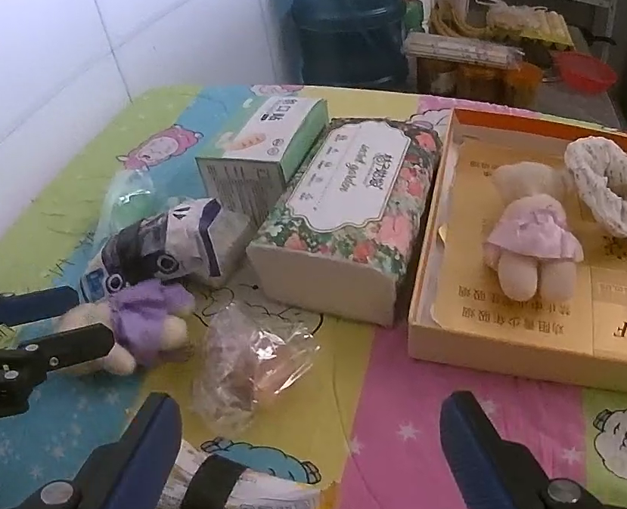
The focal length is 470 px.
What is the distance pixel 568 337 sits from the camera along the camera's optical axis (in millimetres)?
244

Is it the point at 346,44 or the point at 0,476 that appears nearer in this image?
the point at 0,476

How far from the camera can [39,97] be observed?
17.10 inches

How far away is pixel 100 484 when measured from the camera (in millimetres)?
74

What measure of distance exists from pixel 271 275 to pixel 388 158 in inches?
4.06

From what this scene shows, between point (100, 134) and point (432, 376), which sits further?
point (100, 134)

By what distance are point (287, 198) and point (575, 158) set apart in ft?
0.629

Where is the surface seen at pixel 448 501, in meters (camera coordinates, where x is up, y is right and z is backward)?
(-0.119, 0.066, -0.196)

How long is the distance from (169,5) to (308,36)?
45.4 centimetres

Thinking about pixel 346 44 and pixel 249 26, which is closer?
pixel 249 26

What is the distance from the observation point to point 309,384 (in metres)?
0.253

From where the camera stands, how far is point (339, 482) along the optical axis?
212mm

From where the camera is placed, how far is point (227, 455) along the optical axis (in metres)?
0.228

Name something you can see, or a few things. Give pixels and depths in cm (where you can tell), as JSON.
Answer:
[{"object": "green carton", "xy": [267, 147], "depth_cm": 29.8}, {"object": "pink-dressed doll", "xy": [535, 238], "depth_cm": 24.9}, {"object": "water jug", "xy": [346, 11]}, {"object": "floral tissue box", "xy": [350, 223], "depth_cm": 25.1}, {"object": "clear bag", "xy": [252, 366]}, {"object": "orange-rimmed box", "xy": [622, 343], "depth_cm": 23.3}]

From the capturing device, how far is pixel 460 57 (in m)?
0.928

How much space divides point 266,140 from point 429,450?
216mm

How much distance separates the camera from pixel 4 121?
39.8 centimetres

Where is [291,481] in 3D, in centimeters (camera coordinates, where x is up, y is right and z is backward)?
(-10.5, -1.0, -19.8)
